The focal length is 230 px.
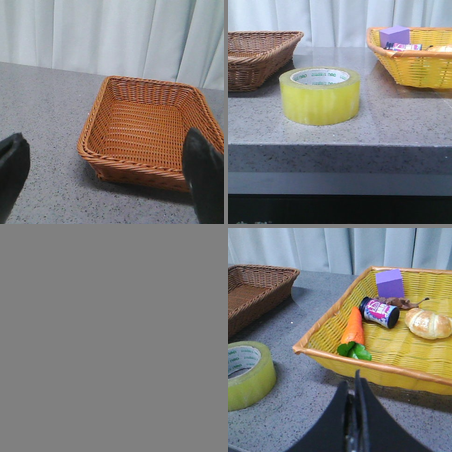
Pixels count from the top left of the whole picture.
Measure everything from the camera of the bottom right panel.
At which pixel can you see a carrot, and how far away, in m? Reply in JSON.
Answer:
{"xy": [352, 328], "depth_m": 0.415}

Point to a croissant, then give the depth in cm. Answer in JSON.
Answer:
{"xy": [430, 323], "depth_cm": 41.7}

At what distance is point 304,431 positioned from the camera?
1.017 feet

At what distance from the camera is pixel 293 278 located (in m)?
0.61

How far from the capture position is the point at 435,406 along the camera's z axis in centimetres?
32.5

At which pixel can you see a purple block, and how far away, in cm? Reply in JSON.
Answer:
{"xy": [390, 283], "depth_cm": 52.4}

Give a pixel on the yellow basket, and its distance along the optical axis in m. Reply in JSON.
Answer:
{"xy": [397, 367], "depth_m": 0.289}

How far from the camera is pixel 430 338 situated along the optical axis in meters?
0.43

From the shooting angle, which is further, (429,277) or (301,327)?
(429,277)

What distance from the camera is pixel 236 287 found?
0.71 metres

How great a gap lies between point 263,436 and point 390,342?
269 mm

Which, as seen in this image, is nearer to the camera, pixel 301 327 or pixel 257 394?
pixel 257 394

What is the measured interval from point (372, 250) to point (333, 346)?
0.44 meters

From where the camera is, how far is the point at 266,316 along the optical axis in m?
0.58

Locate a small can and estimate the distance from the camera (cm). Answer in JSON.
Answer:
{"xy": [379, 312], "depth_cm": 47.1}

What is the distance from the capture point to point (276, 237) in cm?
82.5

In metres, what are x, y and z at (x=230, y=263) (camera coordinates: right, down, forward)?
(-0.453, -0.317, 0.973)

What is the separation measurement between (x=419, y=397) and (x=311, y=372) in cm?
18.0

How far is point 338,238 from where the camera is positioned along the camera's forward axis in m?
0.73

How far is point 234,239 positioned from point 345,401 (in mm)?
985

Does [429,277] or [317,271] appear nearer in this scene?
[429,277]

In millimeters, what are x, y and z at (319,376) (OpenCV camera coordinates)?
(-35, 62, 393)
